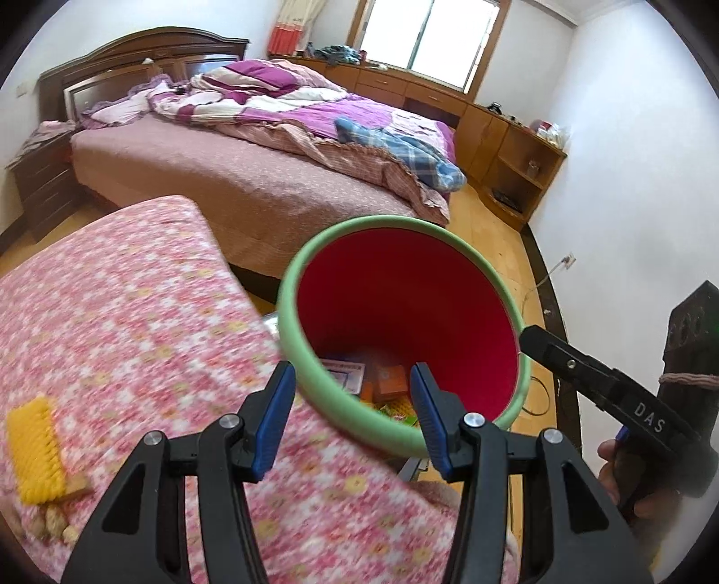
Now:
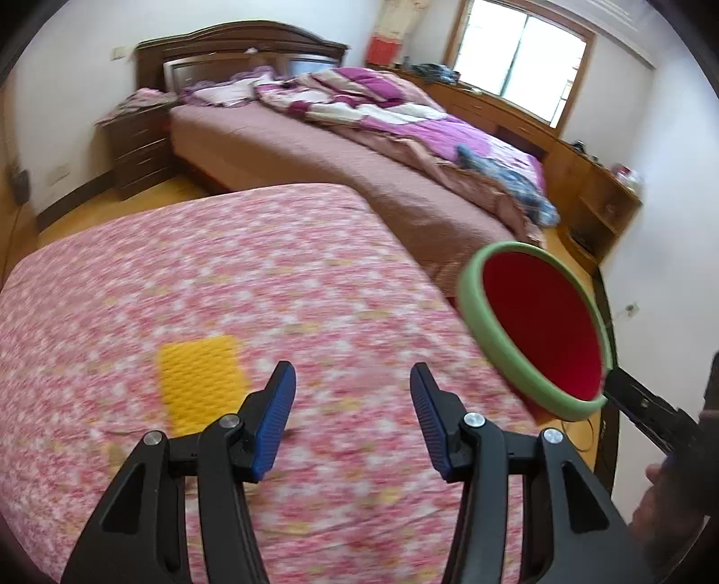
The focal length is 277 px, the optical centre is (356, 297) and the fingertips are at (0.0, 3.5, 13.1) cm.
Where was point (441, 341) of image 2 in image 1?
[229, 377]
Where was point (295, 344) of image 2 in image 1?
[89, 399]
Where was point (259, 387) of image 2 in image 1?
[67, 446]
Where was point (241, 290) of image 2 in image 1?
[57, 345]
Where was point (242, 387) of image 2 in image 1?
[54, 448]
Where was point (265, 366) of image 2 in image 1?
[69, 424]
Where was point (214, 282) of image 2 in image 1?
[40, 341]
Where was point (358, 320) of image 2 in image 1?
[142, 362]
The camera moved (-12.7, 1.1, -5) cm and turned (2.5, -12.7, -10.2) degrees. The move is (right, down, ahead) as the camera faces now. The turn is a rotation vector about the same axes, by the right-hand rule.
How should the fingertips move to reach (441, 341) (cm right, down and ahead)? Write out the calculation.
Match in image 1: (229, 377)
Lens distortion: too large to triangulate
Estimated depth ≈ 22.7 cm
Right of the camera ≈ 7.3 cm
Down from the camera ≈ 3.8 cm
From the fingertips = (right, down, depth) - fingertips = (7.3, 3.8, 22.7) - (0.0, 3.5, 13.1) = (7.3, 0.3, 9.6) cm
Between the fingers? no
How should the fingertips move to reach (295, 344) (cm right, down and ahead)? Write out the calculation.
Match in image 1: (89, 399)
Lens distortion: too large to triangulate
Estimated depth ≈ 20.3 cm
Right of the camera ≈ -4.6 cm
Down from the camera ≈ 3.6 cm
From the fingertips = (right, down, depth) - fingertips = (-4.6, 3.6, 20.3) - (0.0, 3.5, 13.1) = (-4.6, 0.1, 7.2) cm
Between the fingers? no
